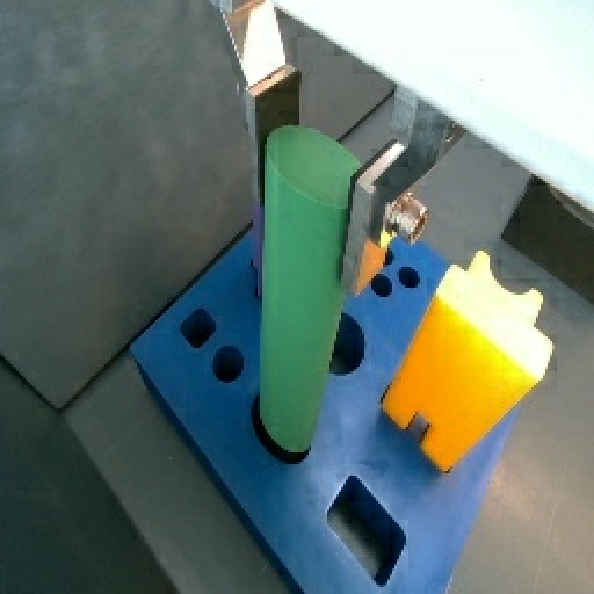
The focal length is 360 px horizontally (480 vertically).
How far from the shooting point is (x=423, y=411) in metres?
0.222

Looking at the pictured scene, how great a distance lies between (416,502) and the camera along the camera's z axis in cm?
22.7

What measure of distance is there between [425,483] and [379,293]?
13.5cm

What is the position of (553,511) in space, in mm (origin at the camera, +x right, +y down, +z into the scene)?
(204, 123, 279)

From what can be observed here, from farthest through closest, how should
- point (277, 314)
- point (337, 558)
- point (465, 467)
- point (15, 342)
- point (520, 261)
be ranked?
point (520, 261)
point (15, 342)
point (465, 467)
point (337, 558)
point (277, 314)

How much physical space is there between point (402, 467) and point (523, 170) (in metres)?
0.395

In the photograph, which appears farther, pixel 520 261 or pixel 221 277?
pixel 520 261

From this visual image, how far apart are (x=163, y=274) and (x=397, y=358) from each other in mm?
211

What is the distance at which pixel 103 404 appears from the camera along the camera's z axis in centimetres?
29.3

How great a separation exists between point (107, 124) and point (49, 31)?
0.194 feet

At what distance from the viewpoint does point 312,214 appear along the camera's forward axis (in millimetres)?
126

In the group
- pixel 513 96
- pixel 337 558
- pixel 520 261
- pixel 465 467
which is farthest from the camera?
pixel 520 261

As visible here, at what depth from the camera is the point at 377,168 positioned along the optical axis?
0.364 ft

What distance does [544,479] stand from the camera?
0.290 m

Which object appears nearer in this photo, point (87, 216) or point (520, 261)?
point (87, 216)

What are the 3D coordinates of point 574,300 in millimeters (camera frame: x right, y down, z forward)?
(300, 1, 380)

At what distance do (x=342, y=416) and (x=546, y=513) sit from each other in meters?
0.176

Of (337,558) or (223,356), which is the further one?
(223,356)

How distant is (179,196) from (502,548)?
341 mm

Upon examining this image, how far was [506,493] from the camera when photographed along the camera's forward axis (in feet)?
0.928

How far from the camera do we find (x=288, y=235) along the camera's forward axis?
0.445 ft

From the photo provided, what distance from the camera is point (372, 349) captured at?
0.276 meters

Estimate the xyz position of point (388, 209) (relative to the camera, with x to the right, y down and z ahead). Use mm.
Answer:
(31, -21, 112)
